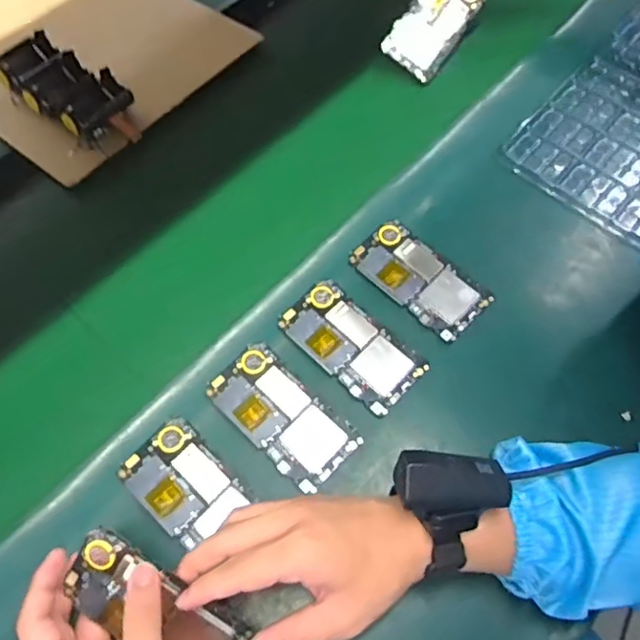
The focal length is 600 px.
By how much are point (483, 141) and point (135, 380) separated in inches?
18.12

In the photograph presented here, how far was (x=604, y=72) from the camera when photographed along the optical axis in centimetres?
67.5

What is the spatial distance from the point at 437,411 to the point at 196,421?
7.91 inches

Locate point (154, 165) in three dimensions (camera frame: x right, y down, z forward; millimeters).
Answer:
(-180, -168, 651)

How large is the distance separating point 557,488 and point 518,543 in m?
0.044

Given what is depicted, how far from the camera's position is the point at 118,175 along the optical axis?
64.0 cm

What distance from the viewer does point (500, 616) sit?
43.4 cm

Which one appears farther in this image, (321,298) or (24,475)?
(24,475)

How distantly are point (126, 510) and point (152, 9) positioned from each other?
22.40 inches

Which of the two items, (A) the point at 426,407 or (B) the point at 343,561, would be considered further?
(A) the point at 426,407

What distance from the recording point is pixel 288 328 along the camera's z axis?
52.7cm

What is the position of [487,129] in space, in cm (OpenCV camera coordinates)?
(17.5, -19.9, 62.7)

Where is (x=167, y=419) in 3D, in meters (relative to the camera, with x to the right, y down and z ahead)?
(-0.124, 0.082, 0.489)

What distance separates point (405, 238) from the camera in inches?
22.25

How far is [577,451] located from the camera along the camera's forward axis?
42.3 centimetres

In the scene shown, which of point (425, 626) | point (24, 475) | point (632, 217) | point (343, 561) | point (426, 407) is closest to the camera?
point (343, 561)

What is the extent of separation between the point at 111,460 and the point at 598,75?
64.5 centimetres

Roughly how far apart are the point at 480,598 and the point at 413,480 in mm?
140

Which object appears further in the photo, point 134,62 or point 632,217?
point 134,62

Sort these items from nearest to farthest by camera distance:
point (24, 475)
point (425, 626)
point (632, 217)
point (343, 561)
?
point (343, 561)
point (425, 626)
point (632, 217)
point (24, 475)

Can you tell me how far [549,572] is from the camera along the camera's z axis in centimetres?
38.9

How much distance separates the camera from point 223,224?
0.678 metres

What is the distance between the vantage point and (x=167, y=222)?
661 mm
